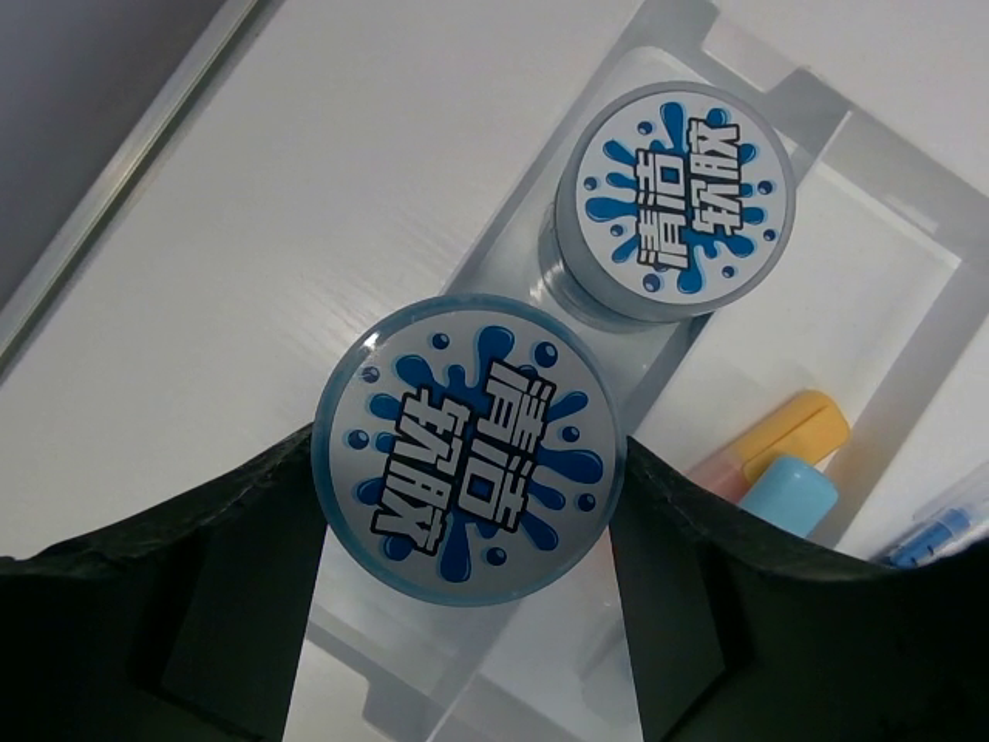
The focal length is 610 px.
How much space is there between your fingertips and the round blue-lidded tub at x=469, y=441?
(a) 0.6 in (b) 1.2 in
b
